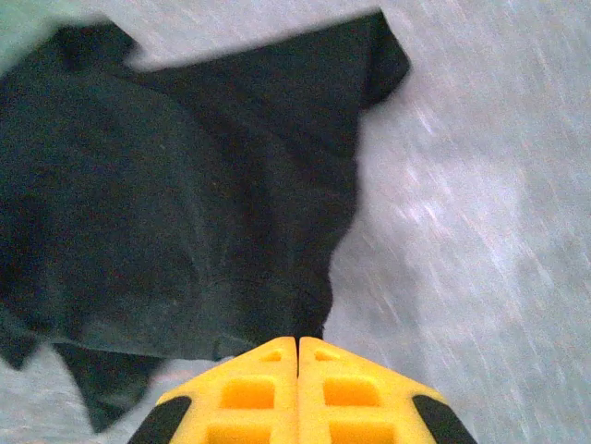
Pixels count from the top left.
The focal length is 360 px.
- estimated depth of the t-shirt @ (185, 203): 249 mm.
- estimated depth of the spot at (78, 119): 290 mm.
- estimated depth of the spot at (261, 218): 233 mm.
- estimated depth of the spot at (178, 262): 258 mm.
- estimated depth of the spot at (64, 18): 350 mm.
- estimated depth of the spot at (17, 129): 293 mm.
